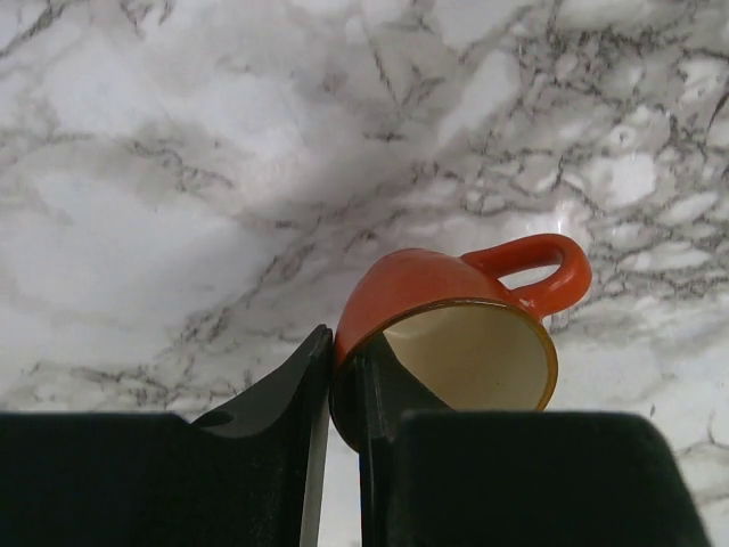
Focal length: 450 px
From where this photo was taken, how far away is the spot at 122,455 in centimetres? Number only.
3.2

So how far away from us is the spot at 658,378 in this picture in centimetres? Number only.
21.5

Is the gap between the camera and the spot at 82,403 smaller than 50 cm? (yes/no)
yes

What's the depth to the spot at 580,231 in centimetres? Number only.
19.0

